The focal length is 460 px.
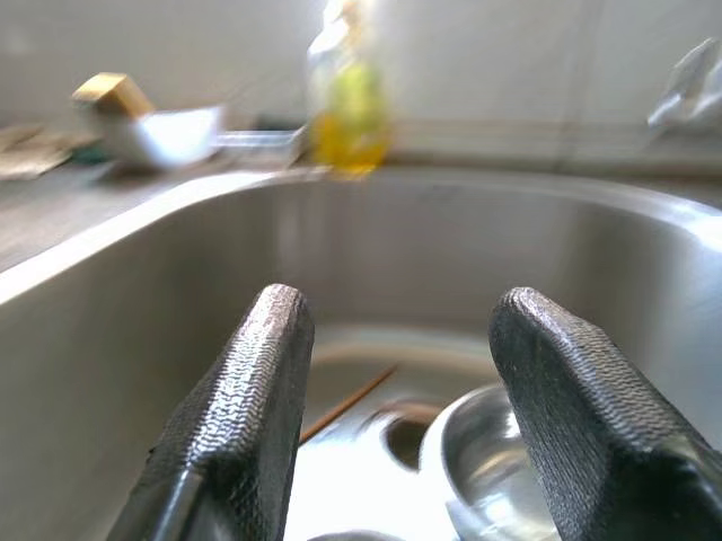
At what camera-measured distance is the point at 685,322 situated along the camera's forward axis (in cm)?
34.9

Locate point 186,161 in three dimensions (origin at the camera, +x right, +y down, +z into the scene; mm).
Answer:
(-183, -106, 469)

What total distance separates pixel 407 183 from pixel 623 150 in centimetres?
21.4

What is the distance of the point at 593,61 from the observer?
421 mm

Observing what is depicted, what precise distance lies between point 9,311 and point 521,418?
269mm

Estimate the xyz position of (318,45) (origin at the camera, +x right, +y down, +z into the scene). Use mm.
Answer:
(-43, -207, 429)

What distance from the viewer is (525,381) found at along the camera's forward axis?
0.282 feet

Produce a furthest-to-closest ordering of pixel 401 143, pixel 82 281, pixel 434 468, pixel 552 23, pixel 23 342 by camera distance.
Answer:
1. pixel 401 143
2. pixel 552 23
3. pixel 434 468
4. pixel 82 281
5. pixel 23 342

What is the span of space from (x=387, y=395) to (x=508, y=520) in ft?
0.518

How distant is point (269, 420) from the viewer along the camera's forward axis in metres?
0.062

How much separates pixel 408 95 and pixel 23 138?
0.501 metres

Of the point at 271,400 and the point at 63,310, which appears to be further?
the point at 63,310

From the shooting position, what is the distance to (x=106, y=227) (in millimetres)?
328

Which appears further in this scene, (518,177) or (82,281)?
(518,177)

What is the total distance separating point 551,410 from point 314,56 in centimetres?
43.3

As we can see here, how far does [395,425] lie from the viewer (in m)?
0.429

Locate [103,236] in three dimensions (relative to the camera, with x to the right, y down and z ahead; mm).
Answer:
(-181, -19, 313)

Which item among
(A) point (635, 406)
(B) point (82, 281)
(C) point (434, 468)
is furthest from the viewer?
(C) point (434, 468)

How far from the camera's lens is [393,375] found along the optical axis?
47.8 centimetres

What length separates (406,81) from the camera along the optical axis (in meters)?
0.470

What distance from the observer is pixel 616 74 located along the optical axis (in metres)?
0.421

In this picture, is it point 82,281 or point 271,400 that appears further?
point 82,281

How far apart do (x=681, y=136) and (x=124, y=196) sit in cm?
45.4
